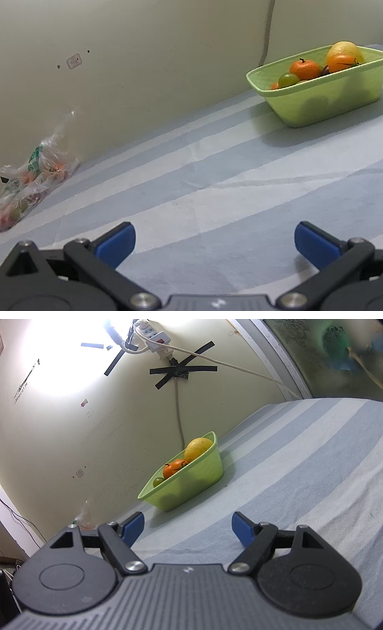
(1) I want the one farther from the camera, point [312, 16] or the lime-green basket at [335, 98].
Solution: point [312, 16]
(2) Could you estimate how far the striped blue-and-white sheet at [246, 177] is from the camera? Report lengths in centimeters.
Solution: 23.3 centimeters
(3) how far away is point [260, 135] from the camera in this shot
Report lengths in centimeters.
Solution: 29.0 centimeters
